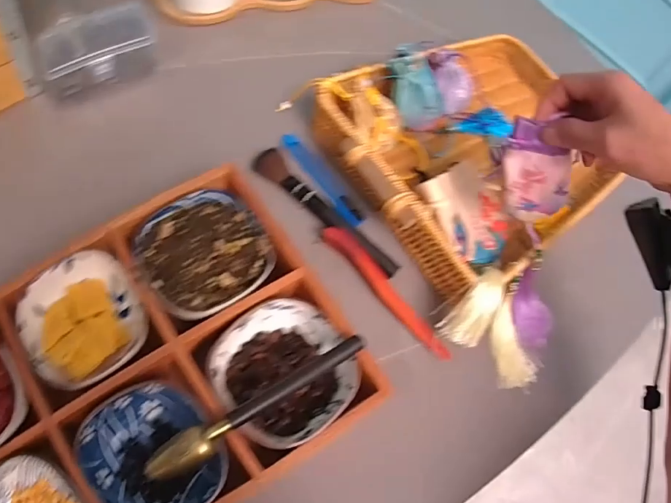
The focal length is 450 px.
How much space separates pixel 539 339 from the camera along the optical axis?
39.7cm

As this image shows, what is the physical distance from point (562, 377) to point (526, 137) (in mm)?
241

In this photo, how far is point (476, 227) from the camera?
1.330ft

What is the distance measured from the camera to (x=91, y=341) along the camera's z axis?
0.270 m

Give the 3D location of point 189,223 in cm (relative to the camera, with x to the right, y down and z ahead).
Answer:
(-10.7, -2.2, 31.8)

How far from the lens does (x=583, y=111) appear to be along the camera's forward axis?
0.297 m

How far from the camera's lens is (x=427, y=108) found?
0.445m

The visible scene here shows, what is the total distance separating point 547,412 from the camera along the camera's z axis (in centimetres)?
38.0

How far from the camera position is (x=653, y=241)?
28.4 centimetres

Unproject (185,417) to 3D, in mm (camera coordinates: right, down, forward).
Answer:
(-103, 112, 281)

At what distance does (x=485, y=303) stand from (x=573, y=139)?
15.0cm

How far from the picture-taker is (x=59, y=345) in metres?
0.265

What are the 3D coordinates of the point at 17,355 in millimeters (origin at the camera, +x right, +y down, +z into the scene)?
(-218, 64, 245)

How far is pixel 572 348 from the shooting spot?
0.407 metres
